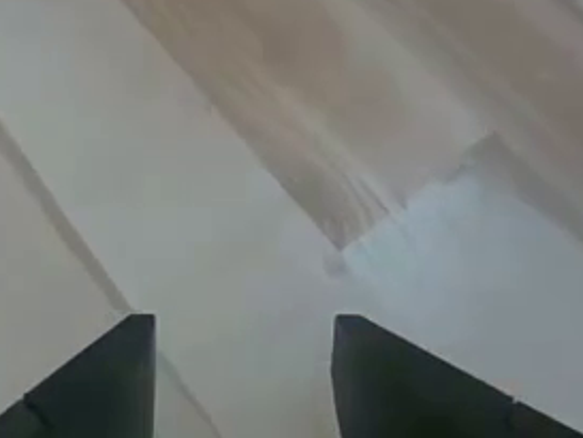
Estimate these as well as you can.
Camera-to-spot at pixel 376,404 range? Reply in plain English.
The depth at the spot at pixel 376,404 is 91 mm.
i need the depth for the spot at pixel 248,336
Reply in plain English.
The spot at pixel 248,336 sits 150 mm from the camera.
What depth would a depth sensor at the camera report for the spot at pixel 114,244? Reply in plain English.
Measured from the camera, the spot at pixel 114,244 is 157 mm away.
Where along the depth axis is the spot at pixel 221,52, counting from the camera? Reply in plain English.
Measured from the camera, the spot at pixel 221,52 is 171 mm away.
